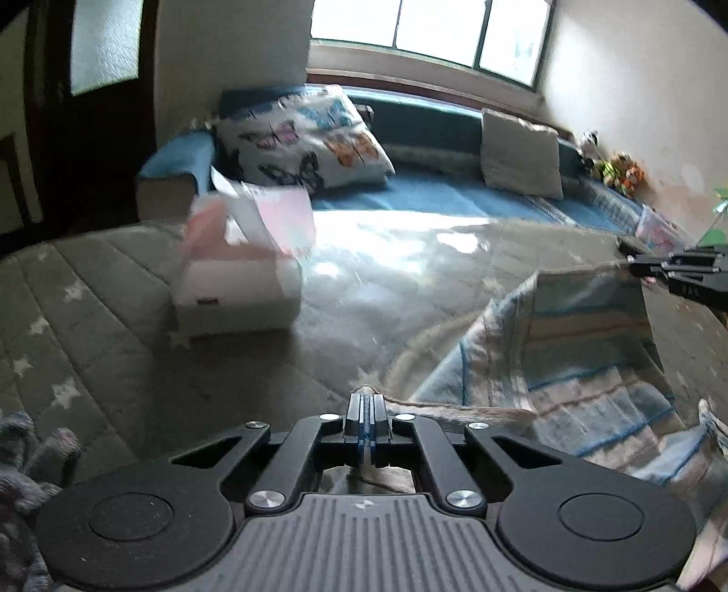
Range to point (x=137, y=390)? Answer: Maybe 18.0 centimeters.
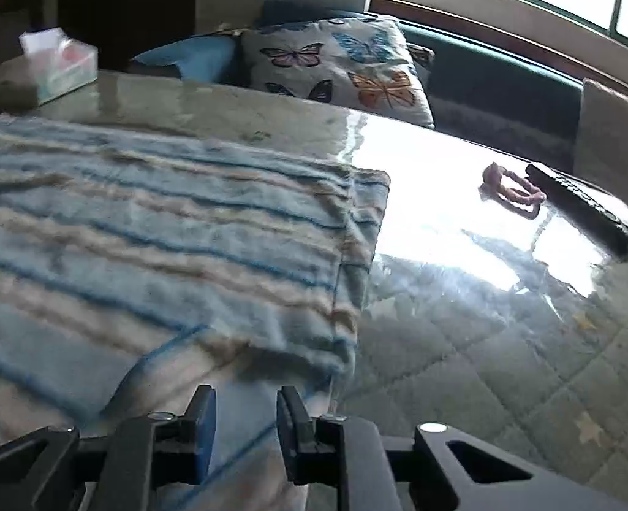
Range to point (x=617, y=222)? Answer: Maybe 42.9 centimeters.
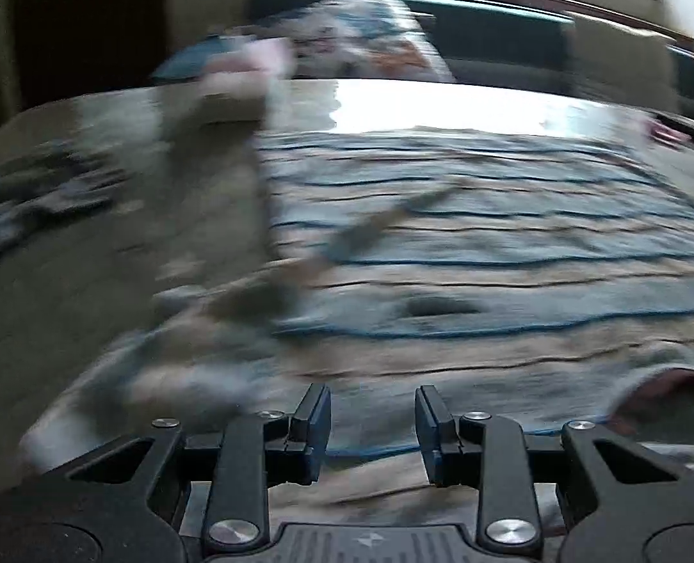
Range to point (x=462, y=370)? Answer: Maybe 22.4 centimeters.
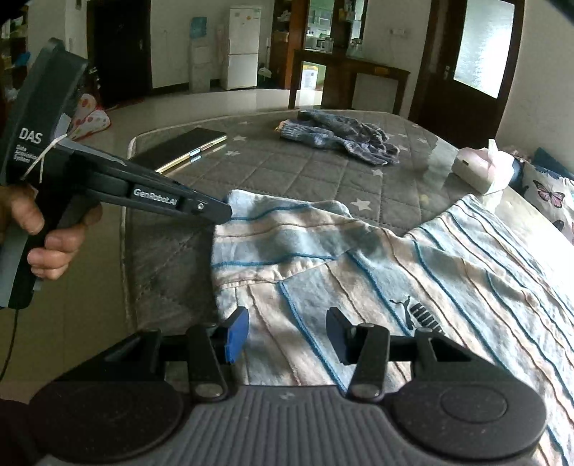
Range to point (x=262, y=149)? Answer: Maybe 38.7 centimeters.
